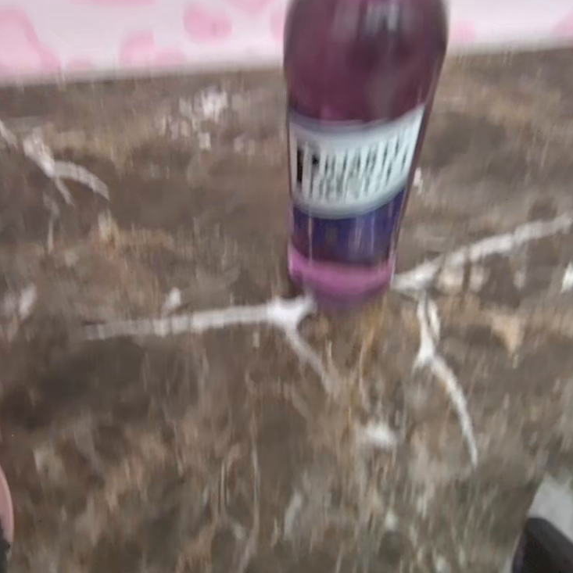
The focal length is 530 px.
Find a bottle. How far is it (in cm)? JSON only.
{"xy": [365, 21], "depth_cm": 15.0}
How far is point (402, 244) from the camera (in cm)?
27.9
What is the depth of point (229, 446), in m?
0.223
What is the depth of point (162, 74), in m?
0.382
